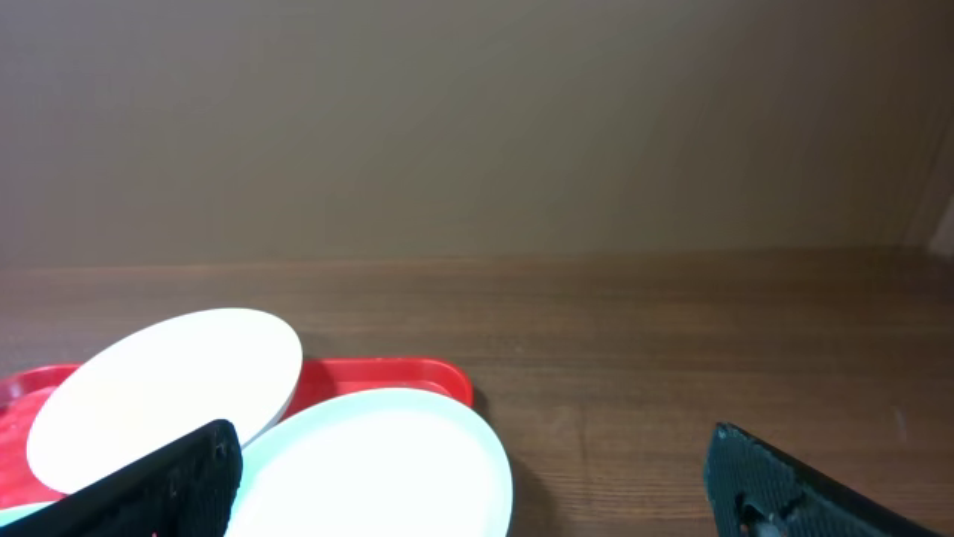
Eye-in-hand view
[request] How much does the wrist need to advance for the fingertips to be even with the white plate at column 203, row 367?
[reply] Around 26.2 centimeters to go.
[request] State the lateral offset of the red tray at column 333, row 378 with respect to the gripper tips.
[reply] About 11.8 centimeters left, I think.
[request] What lateral offset do the fingertips have to make up to be aligned with the white plate at column 203, row 367?
[reply] It comes to 23.1 centimeters left.
[request] What's the distance from my viewpoint to the red tray at column 333, row 378?
[reply] The camera is 40.3 centimeters from the red tray at column 333, row 378.
